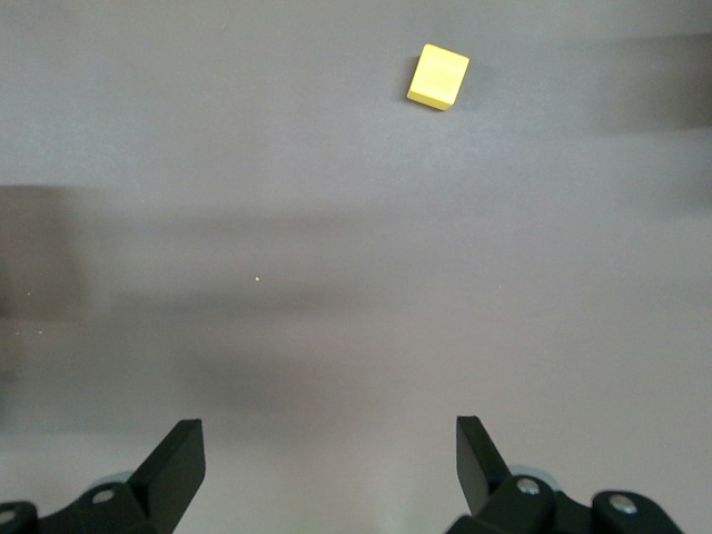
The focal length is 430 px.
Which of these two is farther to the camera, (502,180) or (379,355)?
(379,355)

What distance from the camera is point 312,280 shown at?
0.55 meters

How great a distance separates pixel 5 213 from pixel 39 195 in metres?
0.05

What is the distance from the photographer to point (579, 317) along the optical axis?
0.55 metres

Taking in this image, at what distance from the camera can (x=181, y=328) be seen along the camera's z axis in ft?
1.87

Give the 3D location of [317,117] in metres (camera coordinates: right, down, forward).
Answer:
(-0.048, -0.177, 0.503)

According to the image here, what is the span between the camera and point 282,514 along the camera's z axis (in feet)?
2.07

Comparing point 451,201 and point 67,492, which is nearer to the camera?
point 451,201

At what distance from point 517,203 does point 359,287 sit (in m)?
0.22

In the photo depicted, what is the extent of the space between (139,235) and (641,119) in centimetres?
61.8

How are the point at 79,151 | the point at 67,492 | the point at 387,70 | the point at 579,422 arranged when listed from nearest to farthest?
the point at 387,70 < the point at 79,151 < the point at 579,422 < the point at 67,492

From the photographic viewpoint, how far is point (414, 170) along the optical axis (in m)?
0.51

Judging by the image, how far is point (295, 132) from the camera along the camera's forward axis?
508 mm

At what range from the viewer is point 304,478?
2.022 feet

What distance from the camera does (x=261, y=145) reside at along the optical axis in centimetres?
51.3

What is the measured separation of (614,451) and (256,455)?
498 mm

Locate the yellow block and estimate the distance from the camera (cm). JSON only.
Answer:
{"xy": [436, 78], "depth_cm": 44.4}

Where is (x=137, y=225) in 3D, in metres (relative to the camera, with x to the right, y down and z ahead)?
(-0.280, -0.055, 0.541)
